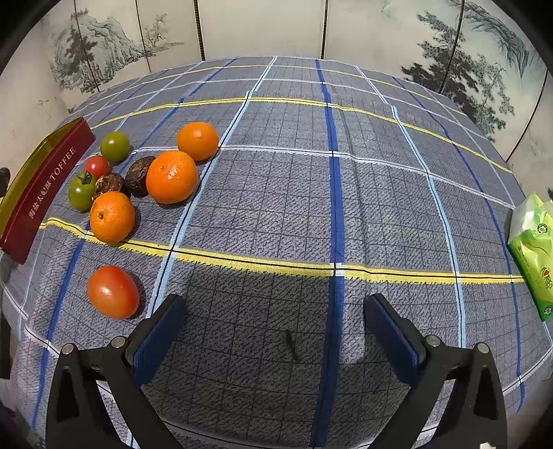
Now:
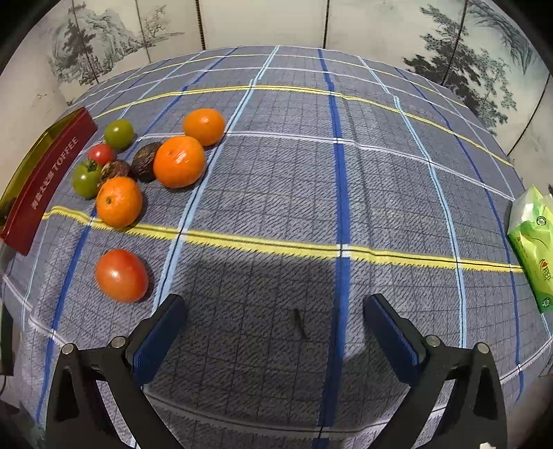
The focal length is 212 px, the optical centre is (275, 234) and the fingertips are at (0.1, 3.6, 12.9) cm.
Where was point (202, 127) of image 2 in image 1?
[194, 142]
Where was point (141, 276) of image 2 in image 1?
[132, 293]
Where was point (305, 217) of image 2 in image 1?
[298, 235]
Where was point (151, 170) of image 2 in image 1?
[143, 185]
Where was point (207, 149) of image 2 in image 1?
[201, 163]
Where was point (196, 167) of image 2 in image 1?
[188, 183]
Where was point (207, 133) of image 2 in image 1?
[200, 148]
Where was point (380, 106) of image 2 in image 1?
[377, 116]
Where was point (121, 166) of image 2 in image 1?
[115, 180]
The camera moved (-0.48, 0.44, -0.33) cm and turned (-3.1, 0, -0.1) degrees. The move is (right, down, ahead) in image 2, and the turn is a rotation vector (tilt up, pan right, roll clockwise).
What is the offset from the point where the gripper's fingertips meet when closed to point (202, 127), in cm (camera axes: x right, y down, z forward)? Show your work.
Same point in image 1: (194, 142)
Lens distortion: too large to triangulate
Depth by eye ~ 15.0 cm
Right of the camera ~ -6.0 cm
Down from the camera ~ -8.7 cm
From the fingertips = (right, down, depth) - fingertips = (-6.0, -8.7, 15.0) - (0.1, 3.6, 12.9) = (-6.1, -12.3, 2.1) cm
Between the fingers? no
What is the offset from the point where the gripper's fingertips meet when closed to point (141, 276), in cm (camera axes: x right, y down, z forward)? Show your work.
Same point in image 1: (132, 293)
Lens distortion: too large to triangulate
Depth by eye ~ 10.1 cm
Right of the camera ~ -7.6 cm
Down from the camera ~ 2.4 cm
From the fingertips = (right, down, depth) - fingertips = (-7.6, 2.4, 10.1) - (0.1, 3.6, 12.9) = (-7.7, -1.2, -2.8) cm
Between the fingers? no
